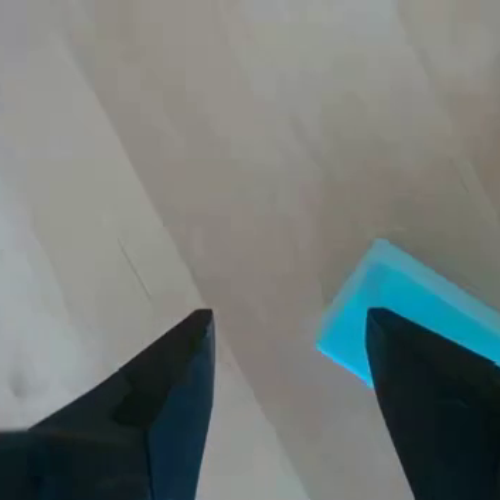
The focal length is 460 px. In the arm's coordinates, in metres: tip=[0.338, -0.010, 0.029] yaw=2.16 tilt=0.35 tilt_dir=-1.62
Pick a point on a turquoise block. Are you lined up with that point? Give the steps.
Turquoise block: pixel (393, 283)
Where the gripper would land: (317, 301)
Error right in the image ≈ 0.021 m
Error up in the image ≈ 0.010 m
Image right, in the arm's axes = (cos(yaw), sin(yaw)) = (cos(2.16), sin(2.16)) = (-0.556, 0.831)
Image up, in the arm's axes = (-sin(yaw), cos(yaw)) = (-0.831, -0.556)
Move = error right · image right + error up · image up = 0.021 · (-0.556, 0.831) + 0.010 · (-0.831, -0.556) = (-0.020, 0.012) m
New position = tip + move = (0.338, -0.010) + (-0.020, 0.012) = (0.318, 0.002) m
Distance to move = √((-0.020)² + 0.012²) = 0.023 m
Lined up (within 0.02 m)? 0.023 ≥ 0.02, so no
